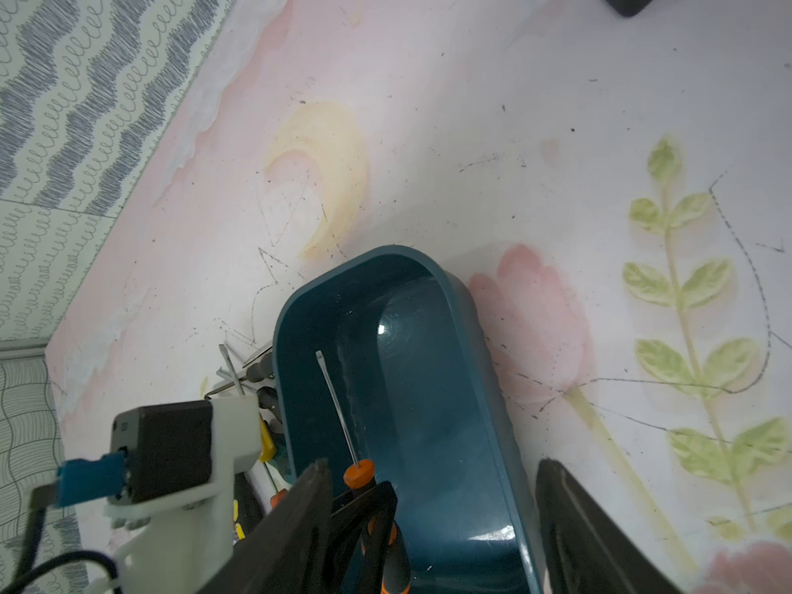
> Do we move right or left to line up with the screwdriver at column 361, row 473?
Looks like left.
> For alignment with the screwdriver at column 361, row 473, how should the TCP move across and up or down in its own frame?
Move 0.047 m to the left and 0.110 m down.
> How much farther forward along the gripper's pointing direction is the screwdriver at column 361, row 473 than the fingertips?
0.084 m more.
